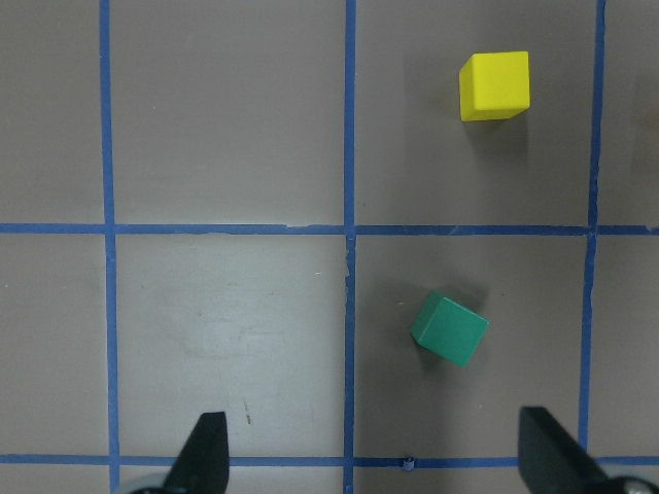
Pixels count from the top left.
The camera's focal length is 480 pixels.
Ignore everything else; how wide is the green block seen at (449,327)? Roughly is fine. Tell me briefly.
Somewhere near 64 mm.
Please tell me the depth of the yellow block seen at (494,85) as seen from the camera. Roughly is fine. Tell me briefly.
About 418 mm.
